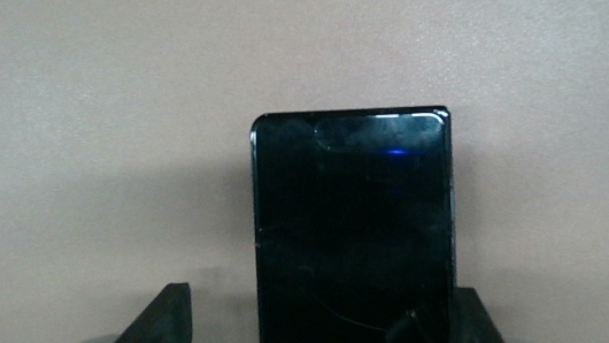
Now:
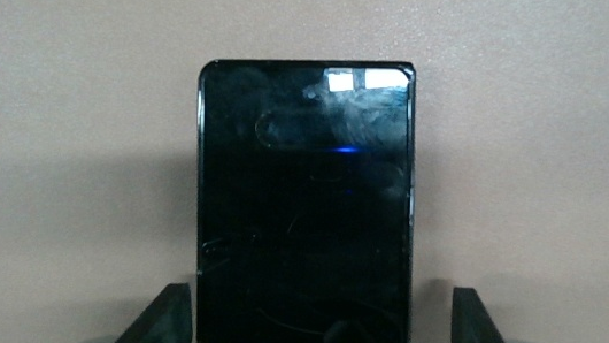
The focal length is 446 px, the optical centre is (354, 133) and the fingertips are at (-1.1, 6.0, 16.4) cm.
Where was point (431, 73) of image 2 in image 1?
[466, 111]
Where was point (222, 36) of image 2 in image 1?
[269, 89]
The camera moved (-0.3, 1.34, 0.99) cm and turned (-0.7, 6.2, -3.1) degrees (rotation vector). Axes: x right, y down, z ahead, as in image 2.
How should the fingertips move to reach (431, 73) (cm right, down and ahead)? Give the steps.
Same point in image 1: (466, 111)
Lens distortion: small
Corrected for the turn = (466, 111) rotated by (0.7, -6.2, 3.1) degrees = (417, 111)
Shift in y = 111 - 73 = 38 px
Pixels from centre = 111 - 133 = -22 px
Depth = (focal length × move down - pixels from centre × move ahead) / shift = (446 × 1.34 - (-22) × 0.99) / 38 = (597.64 - (-21.78)) / 38 = 619.42 / 38 = 16.3 cm
Right of the camera = (x - centre x) × depth / focal length = (431 - 354) × 16.3 / 446 = 2.8 cm
Down from the camera = (y - centre y) × depth / focal length = (73 - 133) × 16.3 / 446 = -2.2 cm
Offset = (right, down, depth) - fingertips = (2.8, -2.2, 16.3) - (-1.1, 6.0, 16.4) = (3.9, -8.2, -0.1) cm
Between the fingers? no
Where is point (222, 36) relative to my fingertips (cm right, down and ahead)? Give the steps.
Same point in image 1: (269, 89)
Lens distortion: small
Corrected for the turn = (269, 89) rotated by (0.7, -6.2, 3.1) degrees = (220, 76)
Shift in y = 76 - 36 = 40 px
Pixels from centre = 76 - 133 = -57 px
Depth = (focal length × move down - pixels from centre × move ahead) / shift = (446 × 1.34 - (-57) × 0.99) / 40 = (597.64 - (-56.43)) / 40 = 654.07 / 40 = 16.4 cm
Right of the camera = (x - centre x) × depth / focal length = (222 - 354) × 16.4 / 446 = -4.9 cm
Down from the camera = (y - centre y) × depth / focal length = (36 - 133) × 16.4 / 446 = -3.6 cm
Offset = (right, down, depth) - fingertips = (-4.9, -3.6, 16.4) - (-1.1, 6.0, 16.4) = (-3.8, -9.6, 0.0) cm
Between the fingers? no
